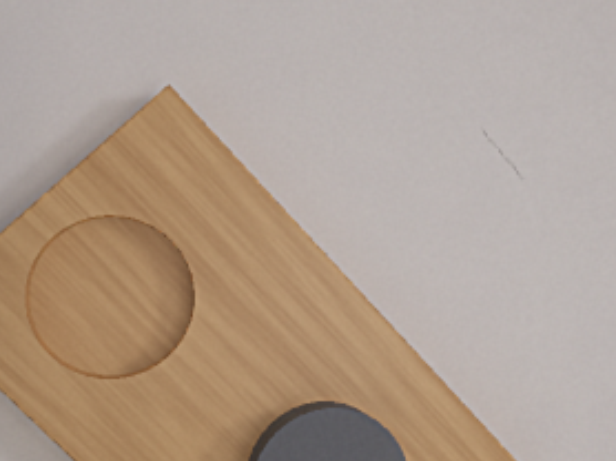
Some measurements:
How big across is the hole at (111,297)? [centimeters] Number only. 3
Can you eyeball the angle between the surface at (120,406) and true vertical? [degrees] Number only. 90
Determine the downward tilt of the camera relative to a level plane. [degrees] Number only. 79
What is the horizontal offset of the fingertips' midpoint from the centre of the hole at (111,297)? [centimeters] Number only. 5
